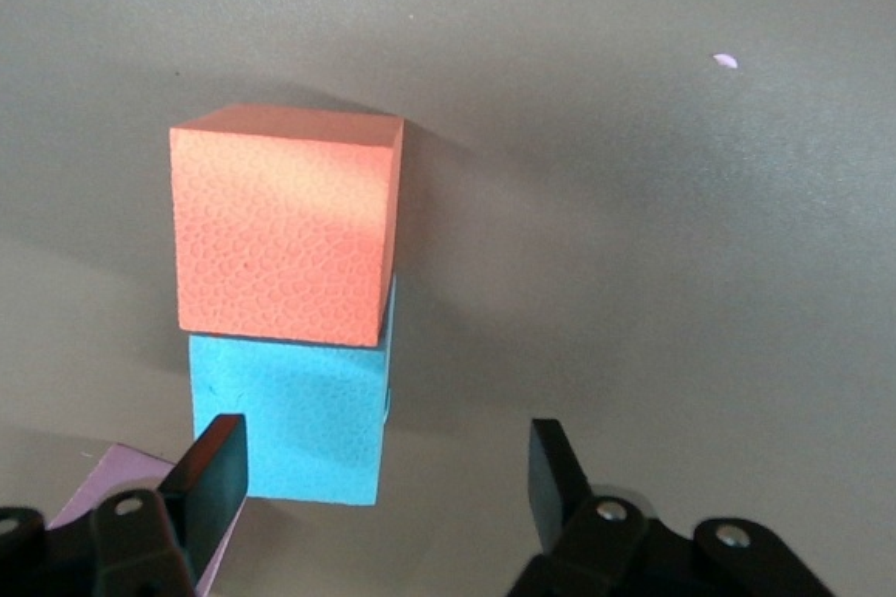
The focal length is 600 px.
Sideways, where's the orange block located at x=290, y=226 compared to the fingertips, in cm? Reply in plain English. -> Around 2.7cm left.
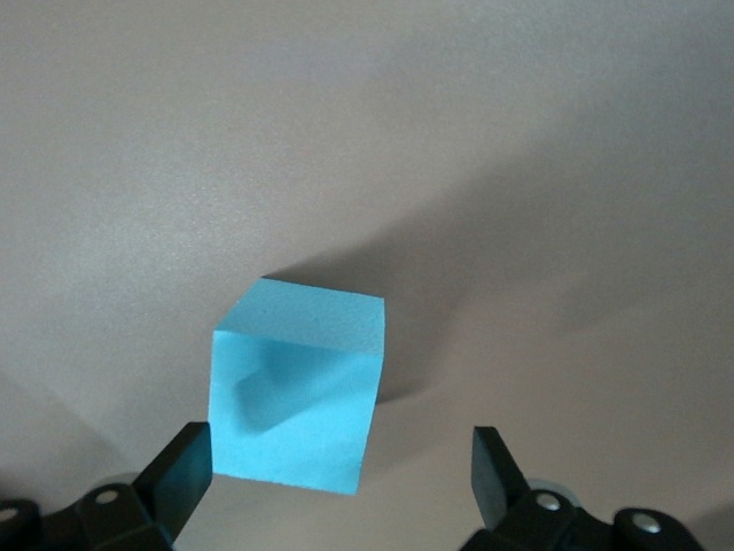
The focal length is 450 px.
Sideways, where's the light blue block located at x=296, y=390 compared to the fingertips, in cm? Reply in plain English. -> Around 1.6cm left.
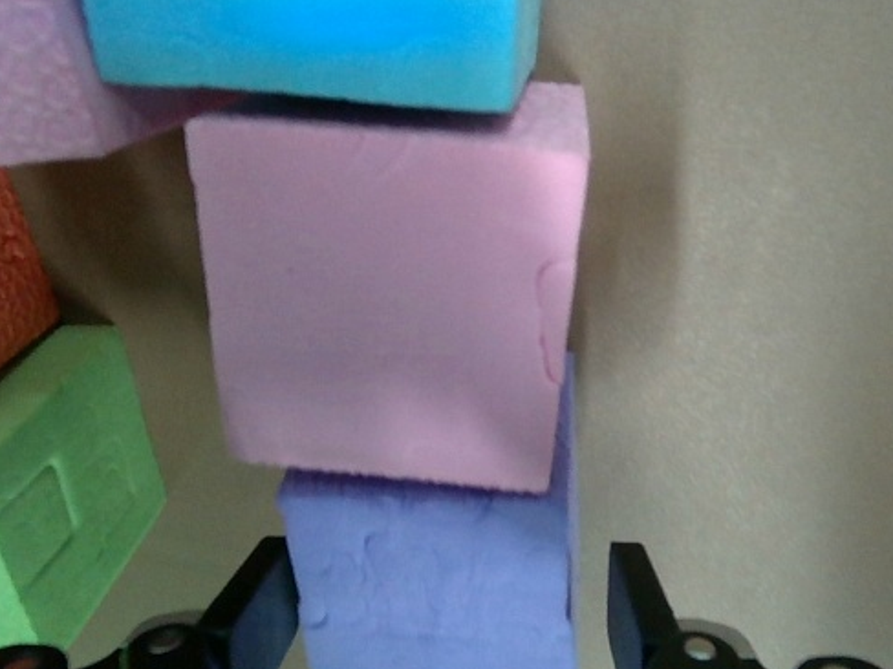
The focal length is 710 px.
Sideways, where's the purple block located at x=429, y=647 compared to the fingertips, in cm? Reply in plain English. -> Around 0.4cm left.
